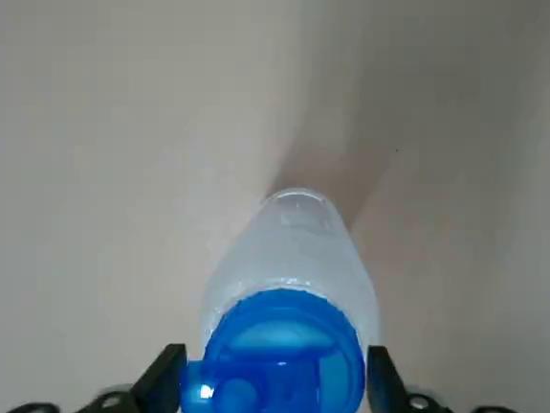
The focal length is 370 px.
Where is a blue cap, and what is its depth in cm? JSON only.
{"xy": [278, 378], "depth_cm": 13.0}
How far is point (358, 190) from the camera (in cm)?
36.0
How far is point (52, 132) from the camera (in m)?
0.351
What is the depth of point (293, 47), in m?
0.331
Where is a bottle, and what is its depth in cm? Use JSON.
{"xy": [291, 318], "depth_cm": 13.2}
